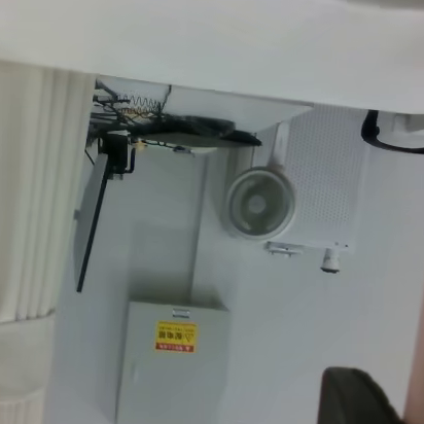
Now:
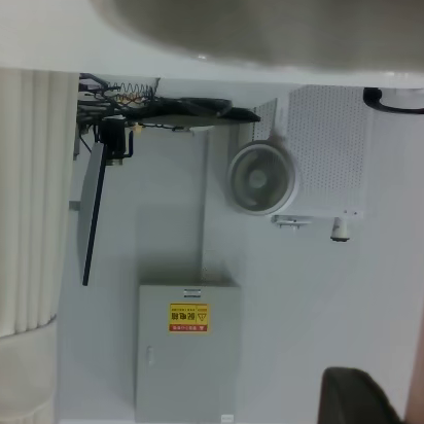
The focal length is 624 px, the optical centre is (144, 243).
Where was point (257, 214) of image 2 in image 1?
[254, 239]
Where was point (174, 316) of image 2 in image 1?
[161, 334]
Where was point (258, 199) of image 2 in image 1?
[255, 224]
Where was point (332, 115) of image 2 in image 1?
[330, 149]
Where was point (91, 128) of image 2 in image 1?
[95, 141]
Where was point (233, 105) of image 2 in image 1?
[235, 127]
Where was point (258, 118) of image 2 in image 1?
[259, 143]
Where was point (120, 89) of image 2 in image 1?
[130, 102]
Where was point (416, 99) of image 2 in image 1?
[412, 139]
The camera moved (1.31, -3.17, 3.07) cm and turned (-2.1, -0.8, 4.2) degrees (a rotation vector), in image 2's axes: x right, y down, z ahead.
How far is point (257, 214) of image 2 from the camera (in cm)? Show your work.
Same point in image 1: (254, 239)
Lens distortion: small
With the camera's turn undone = (254, 239) rotated by (2.1, 0.8, -4.2) degrees = (262, 208)
Shift in y = 208 - 214 = -6 px, too small to triangulate
Depth by eye ≈ 300.7 cm
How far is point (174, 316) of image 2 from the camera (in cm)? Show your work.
Same point in image 1: (161, 334)
Lens distortion: small
With the camera's turn undone = (161, 334) rotated by (2.1, 0.8, -4.2) degrees = (175, 309)
Shift in y = 309 - 316 = -7 px, too small to triangulate
Depth by eye ≈ 317.4 cm
